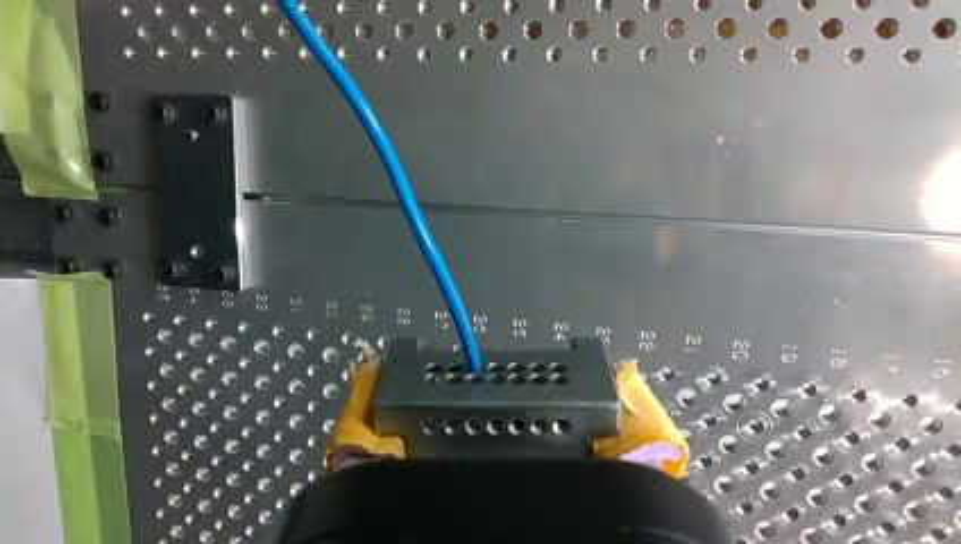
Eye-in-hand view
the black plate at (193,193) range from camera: 35 cm
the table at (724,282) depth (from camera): 30 cm
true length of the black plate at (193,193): 10 cm
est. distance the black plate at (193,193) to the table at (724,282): 27 cm
